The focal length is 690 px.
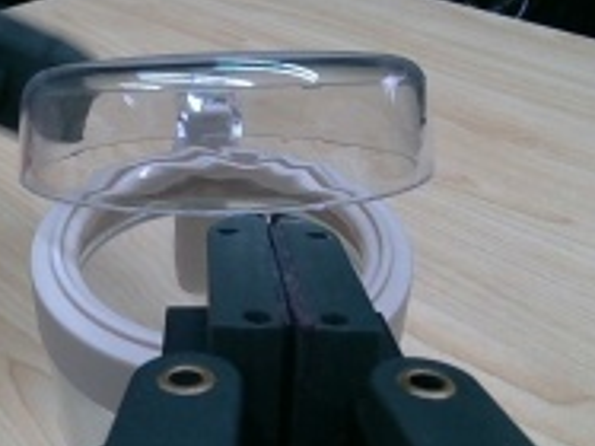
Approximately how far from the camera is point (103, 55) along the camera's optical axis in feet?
1.471

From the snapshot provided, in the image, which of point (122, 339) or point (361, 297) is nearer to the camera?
point (361, 297)

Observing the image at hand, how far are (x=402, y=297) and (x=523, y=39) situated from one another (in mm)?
435

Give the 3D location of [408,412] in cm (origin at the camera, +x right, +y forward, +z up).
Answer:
(1.1, 6.8, -1.8)

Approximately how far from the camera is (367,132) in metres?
0.111

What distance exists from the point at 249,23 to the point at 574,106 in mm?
226

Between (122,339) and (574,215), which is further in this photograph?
(574,215)

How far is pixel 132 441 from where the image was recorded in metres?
0.060

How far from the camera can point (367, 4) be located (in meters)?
0.555

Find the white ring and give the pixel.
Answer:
(68, 297)

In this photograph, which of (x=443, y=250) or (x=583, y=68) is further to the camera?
(x=583, y=68)

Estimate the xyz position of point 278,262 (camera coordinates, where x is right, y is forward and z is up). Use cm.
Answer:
(-0.3, 9.5, -0.5)

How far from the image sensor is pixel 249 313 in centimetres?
8.1

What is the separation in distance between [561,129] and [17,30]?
0.319m

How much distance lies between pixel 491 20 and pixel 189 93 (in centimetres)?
48.2

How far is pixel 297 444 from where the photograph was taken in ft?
0.261

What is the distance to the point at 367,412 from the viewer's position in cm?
7.4

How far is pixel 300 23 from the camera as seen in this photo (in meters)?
0.514
